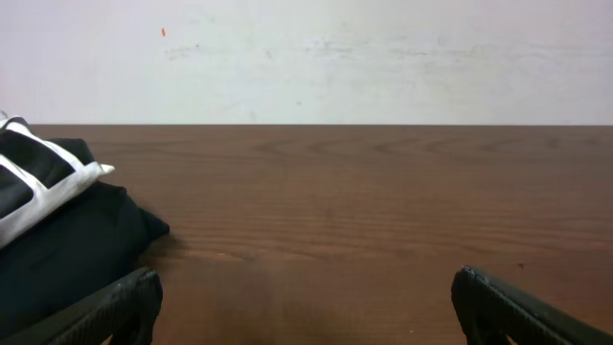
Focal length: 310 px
the dark garment at pixel 79,249 along-axis offset from the gripper tips = 10.0 cm
the cloth at pixel 50,169 forward separation from the jaw tips along the approach axis = 12.5 cm
lateral correction for the cloth at pixel 50,169 = left 18.2 cm
the dark garment at pixel 79,249 side-to-side offset from the fingertips = left 16.0 cm
